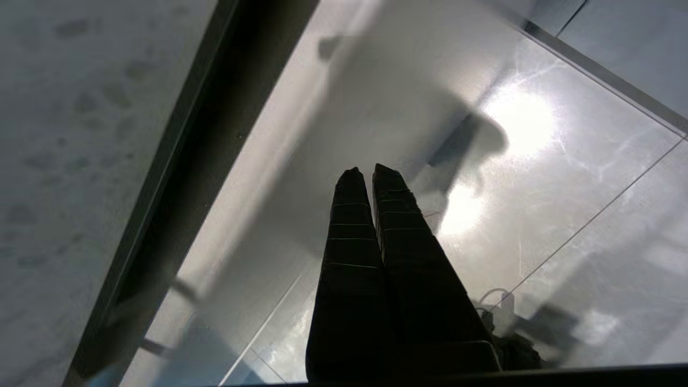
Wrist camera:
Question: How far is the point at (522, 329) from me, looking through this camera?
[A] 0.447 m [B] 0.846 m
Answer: B

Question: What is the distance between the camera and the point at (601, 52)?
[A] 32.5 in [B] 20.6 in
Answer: B

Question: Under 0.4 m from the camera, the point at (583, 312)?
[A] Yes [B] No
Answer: B

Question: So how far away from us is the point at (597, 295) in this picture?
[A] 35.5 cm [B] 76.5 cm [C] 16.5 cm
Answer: B

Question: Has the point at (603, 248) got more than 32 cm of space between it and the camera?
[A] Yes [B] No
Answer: A

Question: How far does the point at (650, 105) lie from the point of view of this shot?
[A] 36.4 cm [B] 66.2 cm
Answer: B

